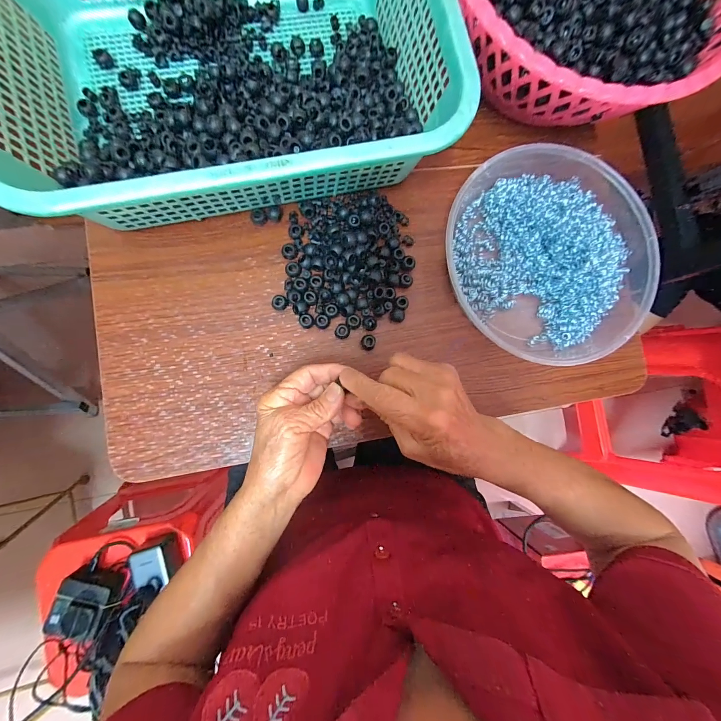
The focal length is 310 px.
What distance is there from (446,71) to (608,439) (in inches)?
34.58

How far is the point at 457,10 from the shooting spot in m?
0.26

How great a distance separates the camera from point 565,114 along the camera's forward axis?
31.3cm

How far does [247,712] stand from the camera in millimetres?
173

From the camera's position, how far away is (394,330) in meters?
0.33

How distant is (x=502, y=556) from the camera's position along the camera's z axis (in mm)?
287

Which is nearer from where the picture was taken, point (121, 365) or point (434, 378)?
point (434, 378)

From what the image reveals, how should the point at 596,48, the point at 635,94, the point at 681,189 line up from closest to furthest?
the point at 635,94, the point at 596,48, the point at 681,189

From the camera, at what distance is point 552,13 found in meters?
0.30

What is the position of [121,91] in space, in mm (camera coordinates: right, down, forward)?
(-247, -277, 322)

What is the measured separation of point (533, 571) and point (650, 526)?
0.377 feet

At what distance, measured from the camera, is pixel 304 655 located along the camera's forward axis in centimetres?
19.9

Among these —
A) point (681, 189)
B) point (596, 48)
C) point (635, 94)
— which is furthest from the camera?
point (681, 189)

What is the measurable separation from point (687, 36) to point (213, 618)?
0.71 m

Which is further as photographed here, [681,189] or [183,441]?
[681,189]

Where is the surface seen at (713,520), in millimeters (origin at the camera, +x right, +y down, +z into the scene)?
(1153, 523, 1022)

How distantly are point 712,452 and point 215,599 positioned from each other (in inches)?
57.41

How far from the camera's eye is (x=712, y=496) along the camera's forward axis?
0.75 m

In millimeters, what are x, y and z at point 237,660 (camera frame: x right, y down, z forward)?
(-75, 184, 191)

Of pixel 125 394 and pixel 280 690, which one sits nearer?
pixel 280 690

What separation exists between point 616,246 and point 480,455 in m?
0.29

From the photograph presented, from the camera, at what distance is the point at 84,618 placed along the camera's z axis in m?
0.47
